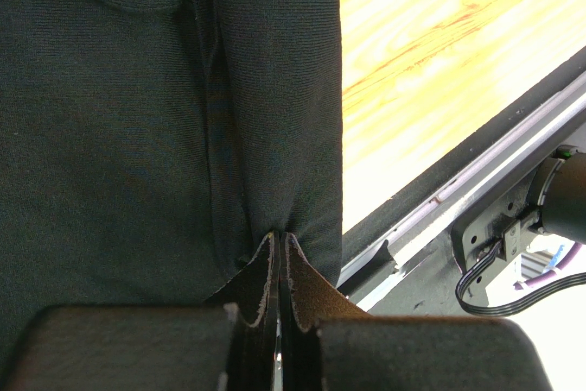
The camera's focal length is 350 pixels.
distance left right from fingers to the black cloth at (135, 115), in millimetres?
Just about 51 millimetres left.

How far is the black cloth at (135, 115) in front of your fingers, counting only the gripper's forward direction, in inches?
0.8 inches in the pointing direction.

